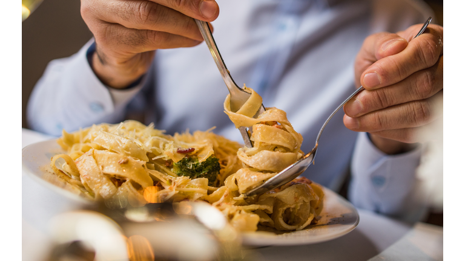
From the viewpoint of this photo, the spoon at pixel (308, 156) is 232 mm away.
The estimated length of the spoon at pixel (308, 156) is 186 mm.
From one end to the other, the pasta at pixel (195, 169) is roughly 218 mm.
